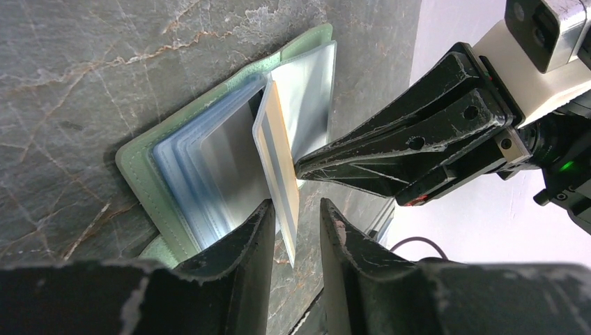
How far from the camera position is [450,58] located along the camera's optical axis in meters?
0.173

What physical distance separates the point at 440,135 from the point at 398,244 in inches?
24.07

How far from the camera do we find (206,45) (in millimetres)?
129

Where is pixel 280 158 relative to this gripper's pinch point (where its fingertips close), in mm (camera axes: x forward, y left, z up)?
(20, 9, 24)

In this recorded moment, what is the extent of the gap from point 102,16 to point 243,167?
8.8 centimetres

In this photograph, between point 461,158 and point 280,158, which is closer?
point 280,158

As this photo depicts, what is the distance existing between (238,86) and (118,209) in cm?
7.9

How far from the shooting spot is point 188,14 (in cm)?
11.8

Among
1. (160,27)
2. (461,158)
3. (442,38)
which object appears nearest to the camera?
(160,27)

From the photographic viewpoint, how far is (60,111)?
0.282 feet

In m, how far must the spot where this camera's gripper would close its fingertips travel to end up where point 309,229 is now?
0.125

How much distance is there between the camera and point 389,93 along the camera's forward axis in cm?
45.3

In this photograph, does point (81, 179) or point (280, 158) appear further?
point (280, 158)

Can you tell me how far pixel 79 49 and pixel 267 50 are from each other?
97mm

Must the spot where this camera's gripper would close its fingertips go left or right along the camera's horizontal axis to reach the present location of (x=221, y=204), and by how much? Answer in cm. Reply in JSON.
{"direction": "left", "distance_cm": 3.7}

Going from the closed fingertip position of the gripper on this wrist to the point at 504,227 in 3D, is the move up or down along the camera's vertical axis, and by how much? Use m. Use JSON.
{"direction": "down", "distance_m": 0.102}

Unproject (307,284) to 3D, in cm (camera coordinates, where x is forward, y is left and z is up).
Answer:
(28.8, -0.7, -11.1)

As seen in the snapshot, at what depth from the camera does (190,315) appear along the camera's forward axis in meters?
0.044

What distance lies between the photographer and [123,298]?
0.103 feet

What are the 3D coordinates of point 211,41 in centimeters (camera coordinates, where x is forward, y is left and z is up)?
(13.1, 3.9, 5.5)

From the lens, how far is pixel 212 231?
14.8 cm

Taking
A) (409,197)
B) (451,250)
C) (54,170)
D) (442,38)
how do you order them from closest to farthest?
(54,170)
(409,197)
(442,38)
(451,250)

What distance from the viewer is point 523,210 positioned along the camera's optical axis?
58.5cm

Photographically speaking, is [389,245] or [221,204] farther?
[389,245]

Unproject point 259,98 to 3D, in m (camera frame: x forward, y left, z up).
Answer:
(0.158, 0.021, 0.037)

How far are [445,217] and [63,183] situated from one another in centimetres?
70.1
